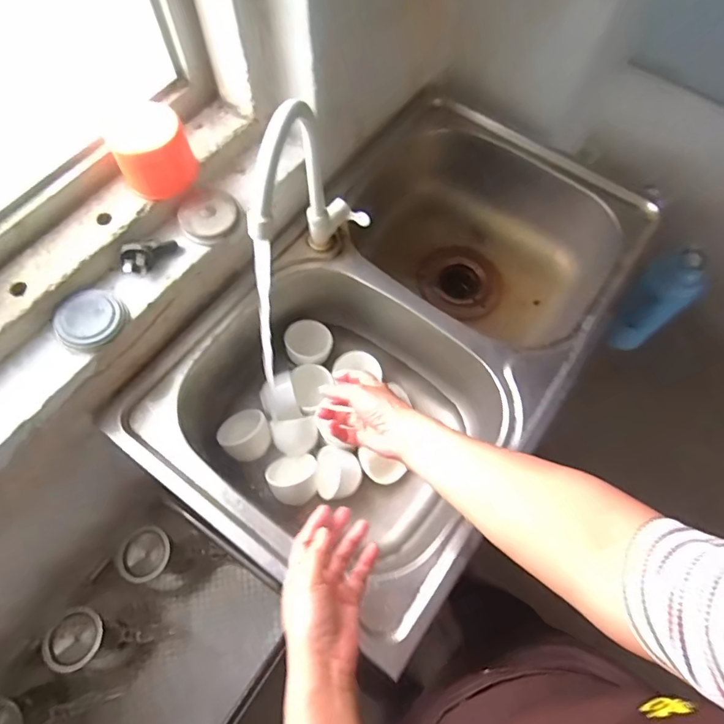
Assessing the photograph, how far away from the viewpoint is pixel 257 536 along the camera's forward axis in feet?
1.895

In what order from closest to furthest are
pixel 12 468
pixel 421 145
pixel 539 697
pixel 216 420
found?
pixel 539 697 < pixel 12 468 < pixel 216 420 < pixel 421 145

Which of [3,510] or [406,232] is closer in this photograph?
[3,510]

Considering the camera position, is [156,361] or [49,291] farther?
[156,361]

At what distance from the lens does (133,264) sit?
0.601 metres

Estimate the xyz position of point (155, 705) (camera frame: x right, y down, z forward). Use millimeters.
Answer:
(-336, 560, 787)

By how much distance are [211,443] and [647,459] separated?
4.420 feet

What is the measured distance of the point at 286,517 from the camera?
0.764m

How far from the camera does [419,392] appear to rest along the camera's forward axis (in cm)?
80.7

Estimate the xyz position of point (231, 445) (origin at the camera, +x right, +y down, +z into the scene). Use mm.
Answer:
(-198, 127, 734)

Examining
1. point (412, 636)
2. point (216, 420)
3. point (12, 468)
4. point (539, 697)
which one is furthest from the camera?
point (216, 420)

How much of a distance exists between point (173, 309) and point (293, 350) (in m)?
0.209

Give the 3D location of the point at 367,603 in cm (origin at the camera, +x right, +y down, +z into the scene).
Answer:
(0.7, 27.7, 55.4)

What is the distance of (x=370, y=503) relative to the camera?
775mm

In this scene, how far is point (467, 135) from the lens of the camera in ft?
2.853

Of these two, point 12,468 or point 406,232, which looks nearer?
point 12,468

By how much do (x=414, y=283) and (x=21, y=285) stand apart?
620 mm

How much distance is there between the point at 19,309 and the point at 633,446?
1.575 meters

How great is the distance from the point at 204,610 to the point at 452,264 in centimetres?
77.1

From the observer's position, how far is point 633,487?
1.515m

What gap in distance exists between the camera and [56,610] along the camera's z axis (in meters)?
0.800

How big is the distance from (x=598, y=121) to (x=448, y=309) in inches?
32.95

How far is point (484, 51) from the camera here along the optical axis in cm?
80.5
